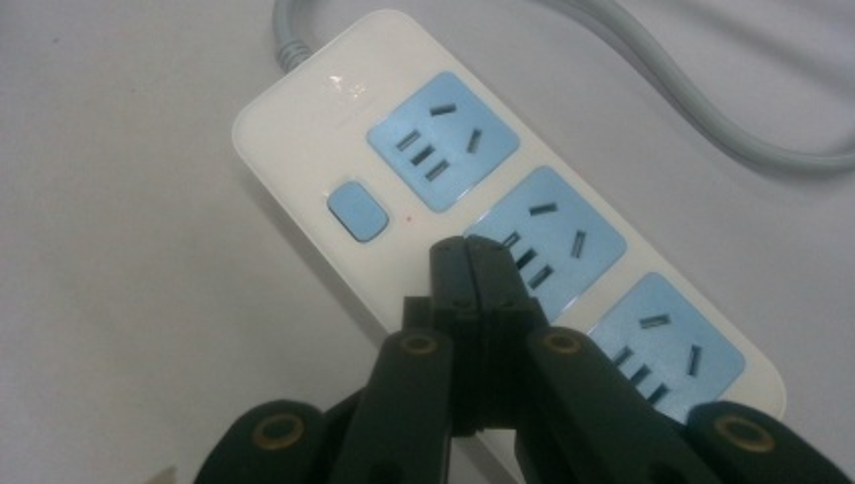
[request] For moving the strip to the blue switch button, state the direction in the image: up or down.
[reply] Down.
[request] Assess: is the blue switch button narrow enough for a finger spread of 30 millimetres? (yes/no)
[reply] Yes.
